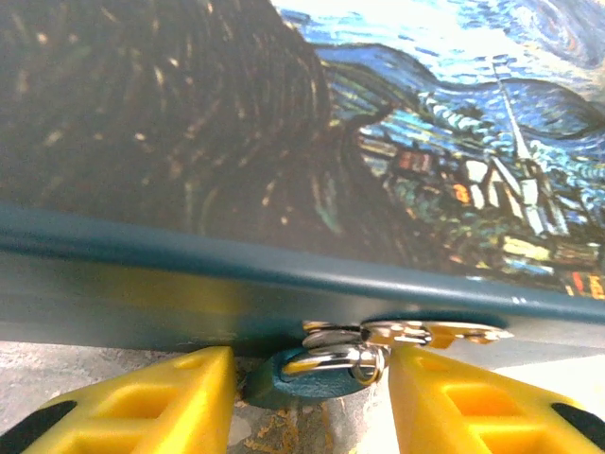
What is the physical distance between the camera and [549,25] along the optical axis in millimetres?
86

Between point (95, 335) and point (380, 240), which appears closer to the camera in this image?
point (380, 240)

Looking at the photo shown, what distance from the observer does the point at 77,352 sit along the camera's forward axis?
3.47 inches

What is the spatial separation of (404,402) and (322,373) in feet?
0.062

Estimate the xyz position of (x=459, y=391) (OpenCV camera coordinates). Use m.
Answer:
(0.029, 0.031, 0.069)

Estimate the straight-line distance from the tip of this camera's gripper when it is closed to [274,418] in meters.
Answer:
0.019

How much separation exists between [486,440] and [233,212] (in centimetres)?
5.1

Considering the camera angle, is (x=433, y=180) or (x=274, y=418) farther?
(x=274, y=418)

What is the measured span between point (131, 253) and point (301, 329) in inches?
1.43

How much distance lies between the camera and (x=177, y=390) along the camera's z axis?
69mm

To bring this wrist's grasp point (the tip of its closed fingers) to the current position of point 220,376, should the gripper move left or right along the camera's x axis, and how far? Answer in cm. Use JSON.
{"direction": "left", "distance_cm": 2.0}

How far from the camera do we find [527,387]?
68 millimetres

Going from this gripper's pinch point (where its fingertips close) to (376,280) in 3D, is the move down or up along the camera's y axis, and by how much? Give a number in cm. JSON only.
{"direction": "up", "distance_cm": 2.7}

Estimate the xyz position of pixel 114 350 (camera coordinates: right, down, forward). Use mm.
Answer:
(-47, 30, 91)

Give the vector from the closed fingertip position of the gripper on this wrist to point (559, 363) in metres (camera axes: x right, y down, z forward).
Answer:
(0.097, 0.018, 0.050)

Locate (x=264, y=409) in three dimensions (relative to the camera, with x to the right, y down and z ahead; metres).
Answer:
(-0.011, 0.048, 0.098)

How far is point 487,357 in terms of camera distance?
0.357ft

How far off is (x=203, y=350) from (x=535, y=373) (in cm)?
12.3

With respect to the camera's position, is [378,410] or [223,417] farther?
[378,410]

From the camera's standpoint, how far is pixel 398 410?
0.280 ft

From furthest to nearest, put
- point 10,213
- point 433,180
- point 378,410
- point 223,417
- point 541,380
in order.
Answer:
point 541,380 → point 378,410 → point 223,417 → point 433,180 → point 10,213

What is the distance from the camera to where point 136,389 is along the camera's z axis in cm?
7.0

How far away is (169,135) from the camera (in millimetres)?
49

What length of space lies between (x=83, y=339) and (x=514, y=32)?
0.117 metres

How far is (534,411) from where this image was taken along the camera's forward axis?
0.197 feet

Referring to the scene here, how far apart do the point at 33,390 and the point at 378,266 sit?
3.25 inches

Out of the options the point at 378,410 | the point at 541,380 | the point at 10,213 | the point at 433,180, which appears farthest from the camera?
the point at 541,380
